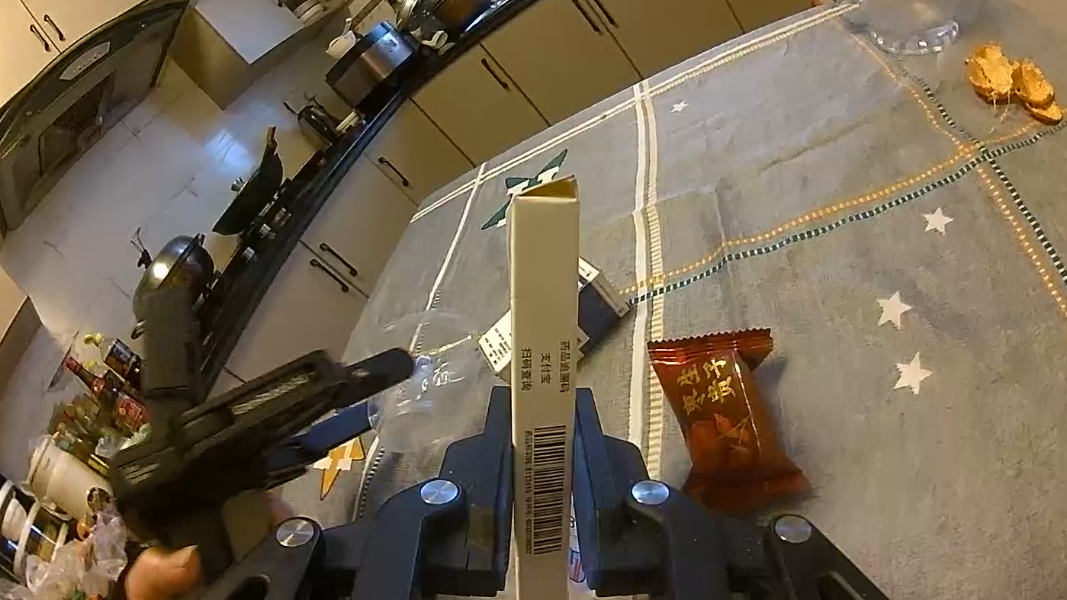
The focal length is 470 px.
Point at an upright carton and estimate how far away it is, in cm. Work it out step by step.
Location: (543, 362)
Endpoints: (511, 397), (574, 397)
Span in the image = 574 − 511 = 63 px
Real span ≈ 1.2 cm
Distance from the camera = focal length × real span ÷ span in the image = 470 × 1.2 ÷ 63 = 9.0 cm
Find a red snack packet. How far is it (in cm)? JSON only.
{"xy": [726, 415], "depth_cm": 14.9}
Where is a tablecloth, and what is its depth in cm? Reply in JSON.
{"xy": [886, 225], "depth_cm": 17.6}
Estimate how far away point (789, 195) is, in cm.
23.0
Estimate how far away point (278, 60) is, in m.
1.622
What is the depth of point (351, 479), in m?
0.312
